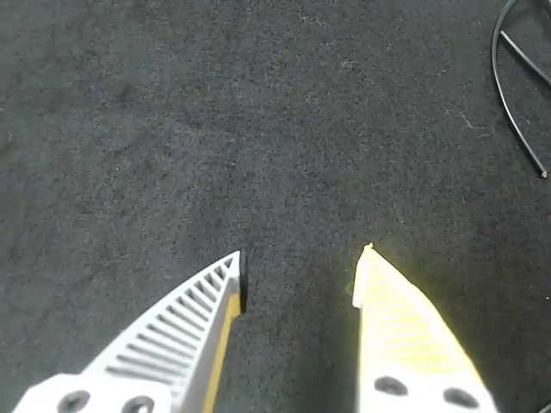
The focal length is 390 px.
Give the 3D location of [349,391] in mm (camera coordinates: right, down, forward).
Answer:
(33, 76, 157)

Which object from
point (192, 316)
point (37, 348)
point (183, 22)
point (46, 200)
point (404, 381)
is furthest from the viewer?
point (183, 22)

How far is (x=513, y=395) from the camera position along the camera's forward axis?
6.03 inches

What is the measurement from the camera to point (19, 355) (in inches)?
6.58

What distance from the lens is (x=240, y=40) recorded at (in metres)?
0.232

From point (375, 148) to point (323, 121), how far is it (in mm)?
31

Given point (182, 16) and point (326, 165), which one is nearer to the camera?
point (326, 165)

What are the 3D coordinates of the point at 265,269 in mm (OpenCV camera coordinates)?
(0, 31, 178)

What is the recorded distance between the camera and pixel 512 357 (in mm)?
159

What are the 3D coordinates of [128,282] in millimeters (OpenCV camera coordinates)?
(-62, 37, 178)

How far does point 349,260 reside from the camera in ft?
0.583

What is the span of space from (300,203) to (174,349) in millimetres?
114

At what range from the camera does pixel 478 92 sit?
0.690 feet

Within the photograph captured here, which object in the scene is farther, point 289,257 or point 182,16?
point 182,16

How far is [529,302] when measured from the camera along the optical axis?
16.7cm

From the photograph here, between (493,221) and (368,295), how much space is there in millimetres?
106

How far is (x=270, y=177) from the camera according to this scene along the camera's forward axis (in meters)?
0.196

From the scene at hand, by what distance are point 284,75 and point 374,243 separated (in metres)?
0.107

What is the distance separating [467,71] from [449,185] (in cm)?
7.2

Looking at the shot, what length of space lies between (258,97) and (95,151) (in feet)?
0.298

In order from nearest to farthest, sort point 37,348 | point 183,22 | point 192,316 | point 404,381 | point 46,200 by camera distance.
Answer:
point 404,381
point 192,316
point 37,348
point 46,200
point 183,22

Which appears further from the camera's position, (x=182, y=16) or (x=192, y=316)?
(x=182, y=16)

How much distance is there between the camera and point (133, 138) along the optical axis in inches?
8.18
